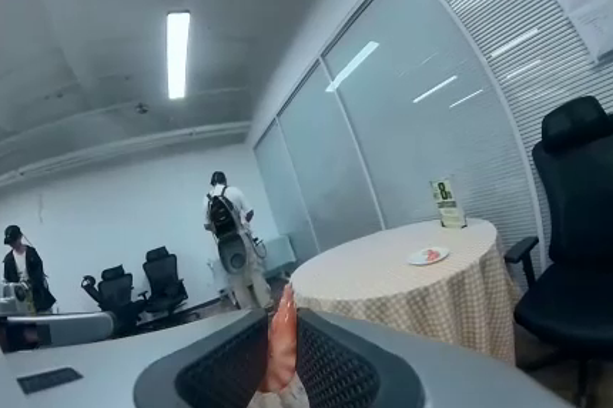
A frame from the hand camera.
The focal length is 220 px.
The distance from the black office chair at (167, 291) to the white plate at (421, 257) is 2840 millimeters.
